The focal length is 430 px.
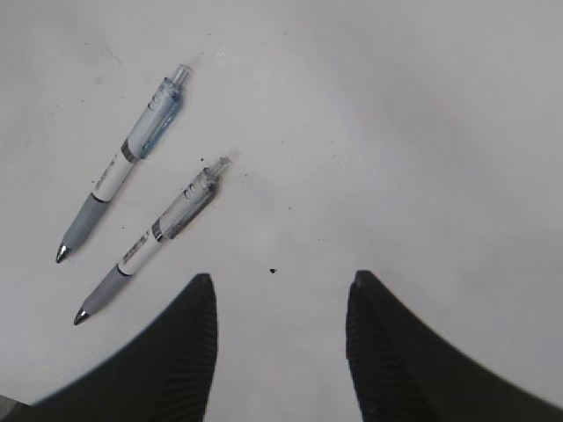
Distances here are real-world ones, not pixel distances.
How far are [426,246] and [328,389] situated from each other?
10.2 cm

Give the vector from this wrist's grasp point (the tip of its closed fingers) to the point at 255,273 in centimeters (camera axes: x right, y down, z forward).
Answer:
(-1.5, 2.2, 13.4)

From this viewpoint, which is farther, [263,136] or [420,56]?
[263,136]

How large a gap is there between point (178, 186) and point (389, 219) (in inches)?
4.89

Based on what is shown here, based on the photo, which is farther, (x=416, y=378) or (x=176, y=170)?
(x=176, y=170)

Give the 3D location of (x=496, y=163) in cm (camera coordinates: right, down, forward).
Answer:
(10.6, -1.6, 21.7)

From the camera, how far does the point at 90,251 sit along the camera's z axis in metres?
0.28

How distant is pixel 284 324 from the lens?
0.837ft

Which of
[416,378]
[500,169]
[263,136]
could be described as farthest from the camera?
[263,136]

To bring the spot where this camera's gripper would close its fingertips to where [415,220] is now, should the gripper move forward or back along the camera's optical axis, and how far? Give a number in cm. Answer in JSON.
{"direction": "forward", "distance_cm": 10.8}

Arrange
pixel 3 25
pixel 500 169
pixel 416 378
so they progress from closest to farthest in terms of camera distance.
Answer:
pixel 416 378 < pixel 500 169 < pixel 3 25

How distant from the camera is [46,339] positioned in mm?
298

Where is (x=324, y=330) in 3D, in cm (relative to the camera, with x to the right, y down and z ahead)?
(2.4, 7.9, 25.0)

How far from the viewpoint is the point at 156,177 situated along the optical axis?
261 mm

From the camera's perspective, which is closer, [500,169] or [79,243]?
[500,169]

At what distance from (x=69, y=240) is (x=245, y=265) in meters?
0.11

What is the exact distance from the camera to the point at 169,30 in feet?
0.81

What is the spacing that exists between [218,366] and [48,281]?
0.13 m

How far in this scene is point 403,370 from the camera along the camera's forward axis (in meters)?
0.07

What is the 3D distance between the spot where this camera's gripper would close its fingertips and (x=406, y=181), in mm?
130

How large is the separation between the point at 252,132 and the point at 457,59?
0.367 feet

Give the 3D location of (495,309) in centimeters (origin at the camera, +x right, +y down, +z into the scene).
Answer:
(11.0, 6.0, 22.6)

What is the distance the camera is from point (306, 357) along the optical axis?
0.836 feet

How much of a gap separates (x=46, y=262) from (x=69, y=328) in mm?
47

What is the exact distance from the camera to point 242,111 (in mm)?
243

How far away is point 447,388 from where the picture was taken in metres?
0.07

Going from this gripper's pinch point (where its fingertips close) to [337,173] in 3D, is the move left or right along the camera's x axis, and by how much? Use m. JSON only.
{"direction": "right", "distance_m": 0.031}
